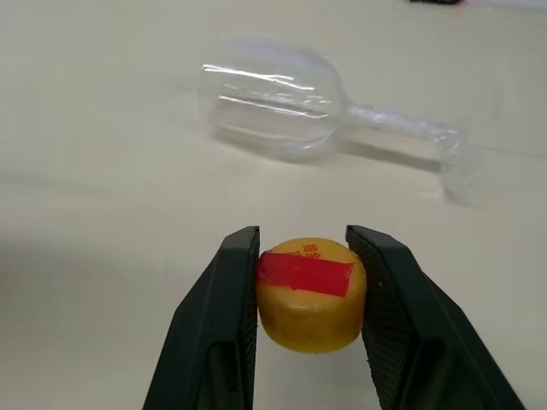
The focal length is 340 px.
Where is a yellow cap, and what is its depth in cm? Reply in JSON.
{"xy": [309, 293], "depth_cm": 7.4}
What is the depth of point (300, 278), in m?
0.076
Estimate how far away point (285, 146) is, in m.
0.234
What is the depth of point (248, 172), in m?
0.223
